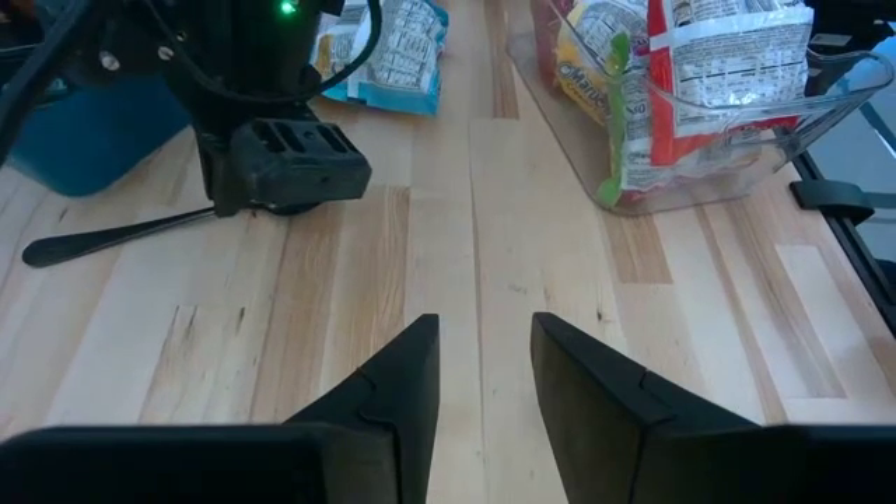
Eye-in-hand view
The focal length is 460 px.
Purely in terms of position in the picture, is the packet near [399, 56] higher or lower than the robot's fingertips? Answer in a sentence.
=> In the picture, the packet near [399, 56] appears higher than the robot's fingertips.
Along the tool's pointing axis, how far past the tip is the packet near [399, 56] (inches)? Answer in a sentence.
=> Looking down the gripper's axis, the fingertips are behind the packet near [399, 56] by 11.2 in.
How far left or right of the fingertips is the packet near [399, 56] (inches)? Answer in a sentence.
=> The side offset from the fingertips to the packet near [399, 56] works out to 2.0 in left.
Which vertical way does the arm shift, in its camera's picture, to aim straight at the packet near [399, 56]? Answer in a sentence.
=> In the camera picture, the vertical way to aim at the packet near [399, 56] is up.
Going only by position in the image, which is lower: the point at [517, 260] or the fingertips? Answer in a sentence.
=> The fingertips are lower in the image.
